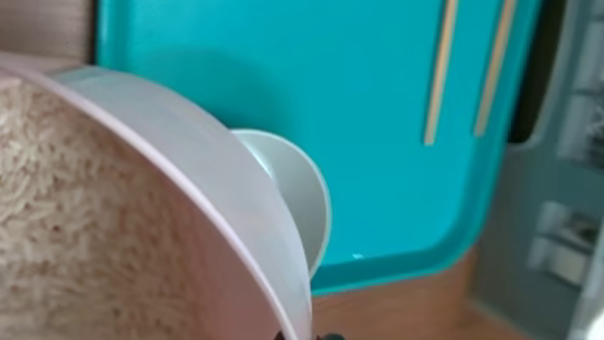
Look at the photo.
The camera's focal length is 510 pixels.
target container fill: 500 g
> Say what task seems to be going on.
moving or pouring grains
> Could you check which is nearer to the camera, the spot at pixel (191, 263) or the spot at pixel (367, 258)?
the spot at pixel (191, 263)
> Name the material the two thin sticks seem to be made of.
wood or bamboo
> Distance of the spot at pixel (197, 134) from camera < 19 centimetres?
yes
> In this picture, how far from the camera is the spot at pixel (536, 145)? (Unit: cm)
39.9 centimetres
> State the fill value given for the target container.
500 g
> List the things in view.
A pale container of rice-like grains, a white round dish, a turquoise tray, two thin sticks, and blurry grey and dark items at the right.
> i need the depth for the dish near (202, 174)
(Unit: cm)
8.1 centimetres
